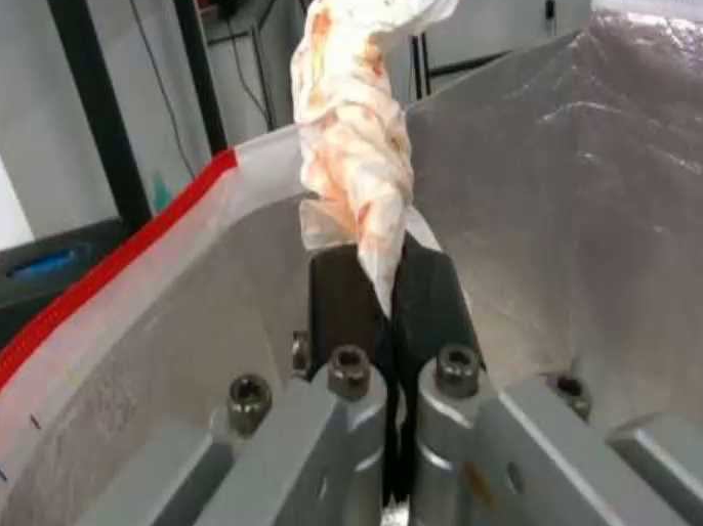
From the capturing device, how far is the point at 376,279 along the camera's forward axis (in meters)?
0.118

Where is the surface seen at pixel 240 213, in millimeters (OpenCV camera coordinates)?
(-58, -20, 255)

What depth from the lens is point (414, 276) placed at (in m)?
0.121

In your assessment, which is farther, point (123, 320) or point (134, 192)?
point (134, 192)

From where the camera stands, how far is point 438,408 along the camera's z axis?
0.091 metres

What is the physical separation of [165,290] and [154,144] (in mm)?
1044

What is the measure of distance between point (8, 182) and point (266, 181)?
65.6cm

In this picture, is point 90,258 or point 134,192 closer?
point 90,258

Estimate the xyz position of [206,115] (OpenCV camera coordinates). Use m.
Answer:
(-0.406, -0.313, 1.355)

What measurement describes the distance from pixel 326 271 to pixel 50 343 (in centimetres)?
14.0

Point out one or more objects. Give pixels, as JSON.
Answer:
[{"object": "crumpled white tissue", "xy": [362, 129]}]

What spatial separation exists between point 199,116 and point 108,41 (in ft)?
1.355

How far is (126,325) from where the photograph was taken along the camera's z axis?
222 millimetres

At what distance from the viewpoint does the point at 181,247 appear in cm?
23.9

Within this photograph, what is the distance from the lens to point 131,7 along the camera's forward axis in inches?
43.37

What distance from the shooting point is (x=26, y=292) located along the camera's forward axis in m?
0.619

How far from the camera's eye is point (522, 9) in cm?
309.4

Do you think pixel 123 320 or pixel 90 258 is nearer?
pixel 123 320
